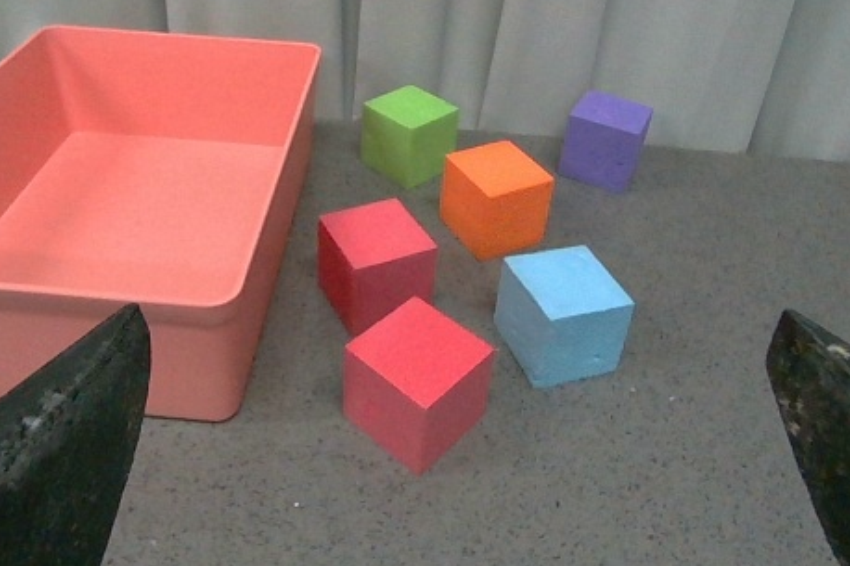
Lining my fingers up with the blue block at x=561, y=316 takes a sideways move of 9.2 cm to the right.
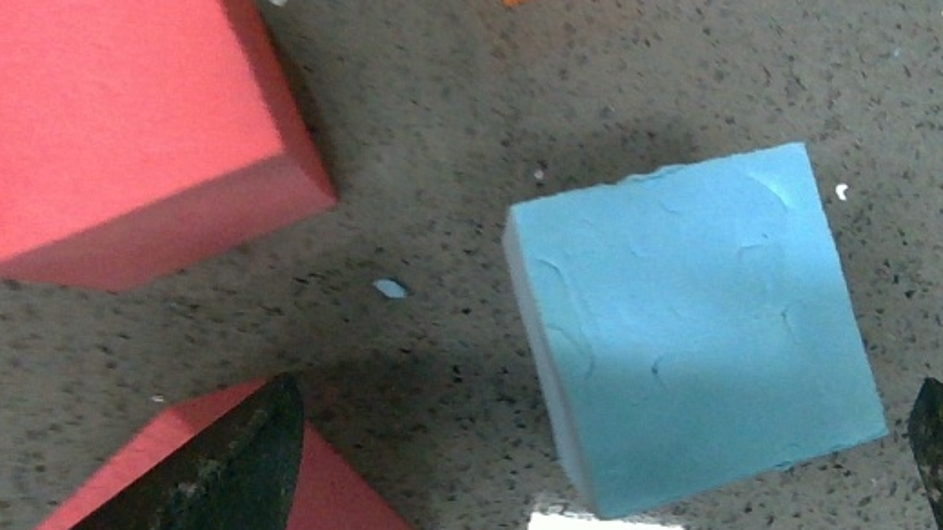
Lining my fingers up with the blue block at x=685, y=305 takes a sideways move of 1.8 cm to the right.
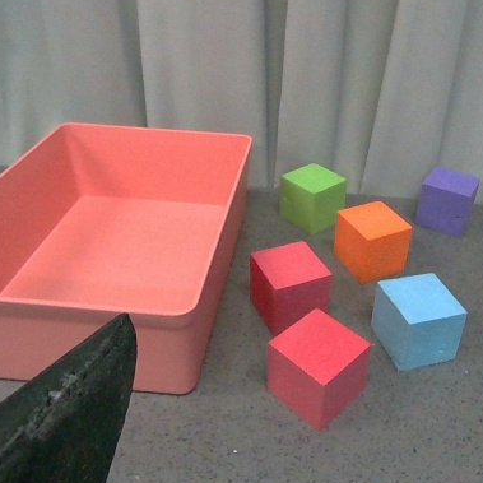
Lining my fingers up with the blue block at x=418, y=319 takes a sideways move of 9.3 cm to the right.
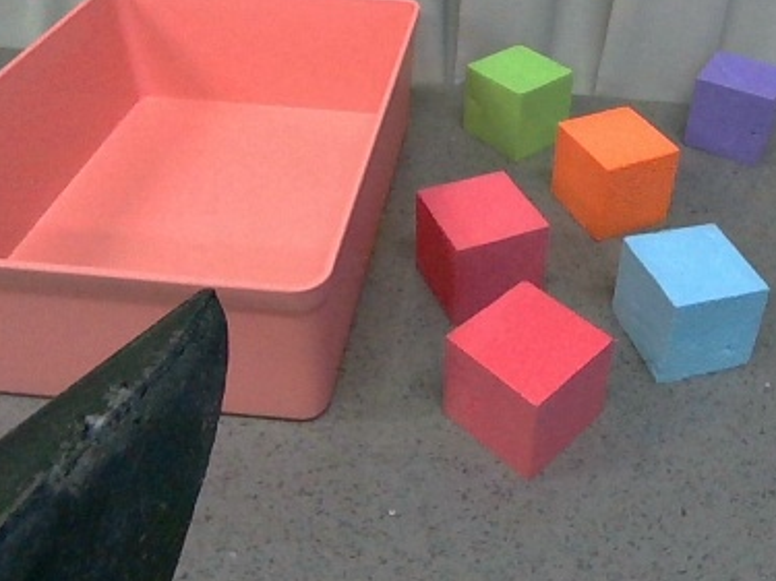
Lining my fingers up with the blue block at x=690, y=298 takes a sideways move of 9.5 cm to the right.
